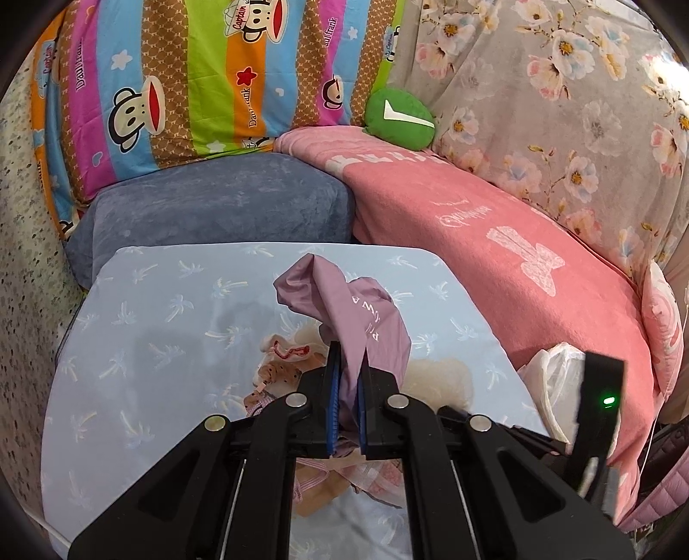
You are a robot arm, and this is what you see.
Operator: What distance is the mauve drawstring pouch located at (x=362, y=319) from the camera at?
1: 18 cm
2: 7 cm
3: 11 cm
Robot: 3: 11 cm
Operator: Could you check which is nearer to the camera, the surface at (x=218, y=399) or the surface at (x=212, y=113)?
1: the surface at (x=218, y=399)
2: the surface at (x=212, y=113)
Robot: 1: the surface at (x=218, y=399)
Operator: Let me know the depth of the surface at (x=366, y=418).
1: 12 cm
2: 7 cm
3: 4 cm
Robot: 2: 7 cm
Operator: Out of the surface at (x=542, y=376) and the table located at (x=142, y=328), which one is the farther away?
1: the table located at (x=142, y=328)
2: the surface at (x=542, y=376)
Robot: 2: the surface at (x=542, y=376)
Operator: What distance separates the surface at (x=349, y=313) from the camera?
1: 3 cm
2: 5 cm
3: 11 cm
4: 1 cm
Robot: 3: 11 cm
